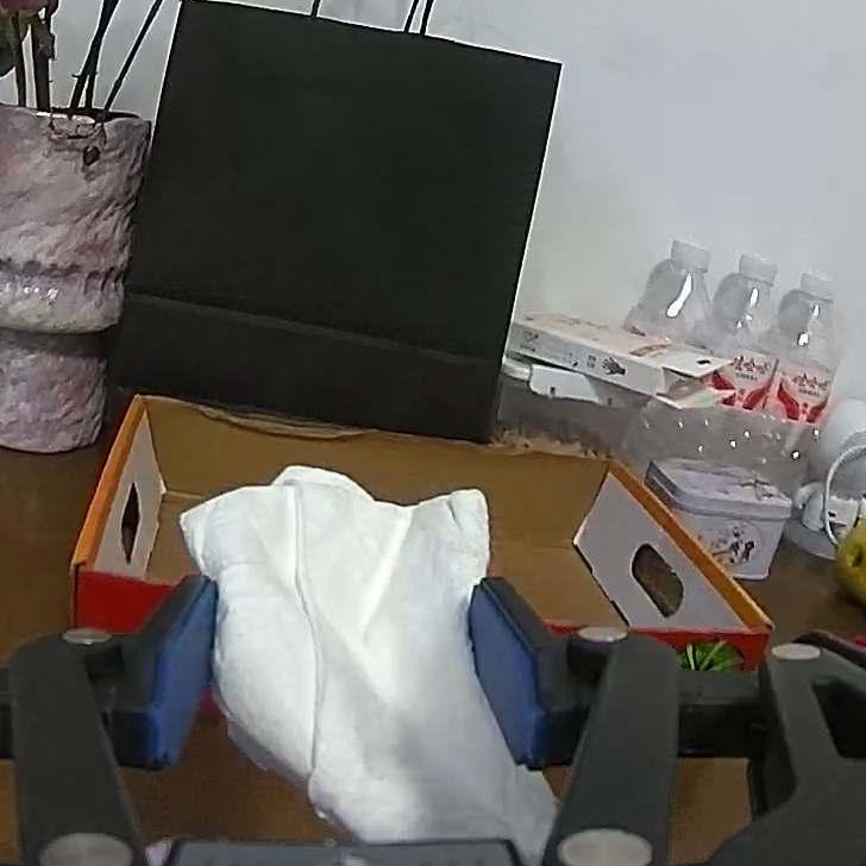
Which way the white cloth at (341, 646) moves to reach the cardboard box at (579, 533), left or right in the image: right.
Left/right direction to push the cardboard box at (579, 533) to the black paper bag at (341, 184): left.
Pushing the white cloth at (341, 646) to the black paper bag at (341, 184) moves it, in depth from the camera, farther
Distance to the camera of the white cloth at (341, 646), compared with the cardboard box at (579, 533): closer.
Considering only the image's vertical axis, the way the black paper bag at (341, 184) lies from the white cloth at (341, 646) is up.
